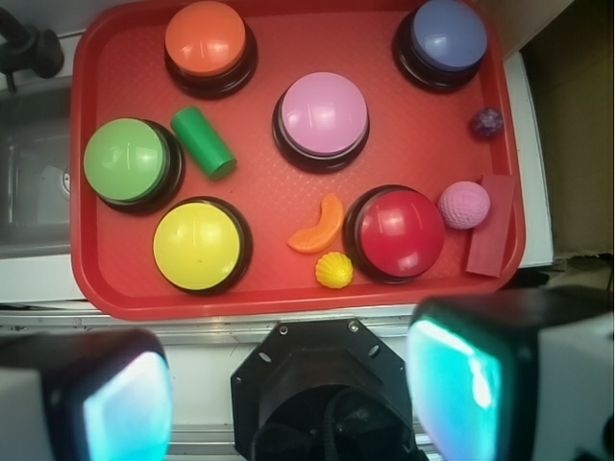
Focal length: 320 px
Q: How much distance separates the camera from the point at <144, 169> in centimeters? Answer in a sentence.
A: The point at <144, 169> sits about 26 centimeters away.
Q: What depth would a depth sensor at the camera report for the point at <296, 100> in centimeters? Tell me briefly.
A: Depth: 26 centimeters.
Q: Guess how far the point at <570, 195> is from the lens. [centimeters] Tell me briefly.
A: Approximately 28 centimeters.
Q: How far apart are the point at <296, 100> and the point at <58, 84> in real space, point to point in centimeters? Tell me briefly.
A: Somewhere around 24 centimeters.
